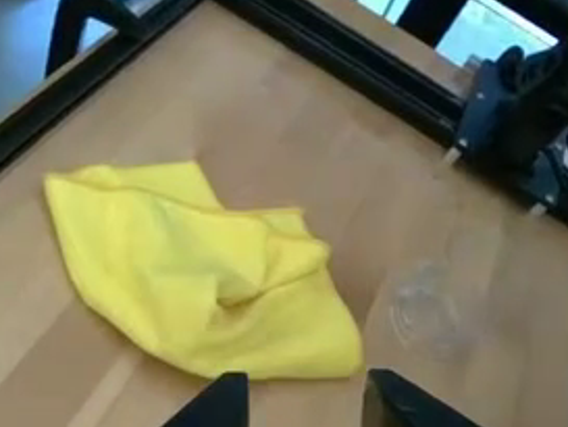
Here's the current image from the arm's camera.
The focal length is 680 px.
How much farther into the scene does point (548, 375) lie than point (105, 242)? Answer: About 12.4 cm.
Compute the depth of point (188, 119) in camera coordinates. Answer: About 60.2 cm.
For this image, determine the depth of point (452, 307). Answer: About 59.0 cm.
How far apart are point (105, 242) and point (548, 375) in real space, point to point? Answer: About 39.1 cm.
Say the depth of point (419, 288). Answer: About 58.8 cm.
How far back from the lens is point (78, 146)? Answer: About 52.7 cm.
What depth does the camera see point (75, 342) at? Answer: About 41.8 cm.
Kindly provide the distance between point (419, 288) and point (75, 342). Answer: About 30.2 cm.
